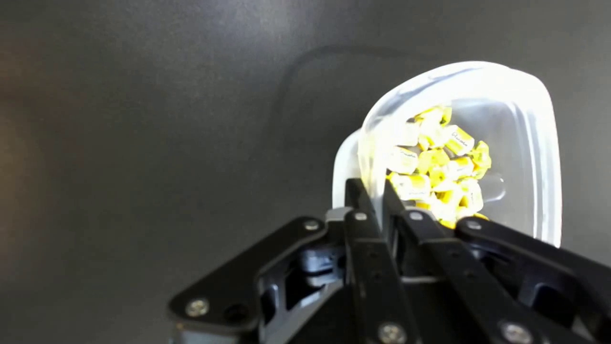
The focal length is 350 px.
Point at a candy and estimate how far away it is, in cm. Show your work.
Location: (404, 158)
Edges: (400, 173), (406, 148)
Span in the image = sqrt((406 - 400)^2 + (173 - 148)^2) = 26 px
True span: about 1.5 cm
Depth = focal length * true span / span in the image = 350 * 1.5 / 26 = 20.2 cm
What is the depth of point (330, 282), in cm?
12.6
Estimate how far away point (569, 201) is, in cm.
28.7
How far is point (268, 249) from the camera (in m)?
0.11
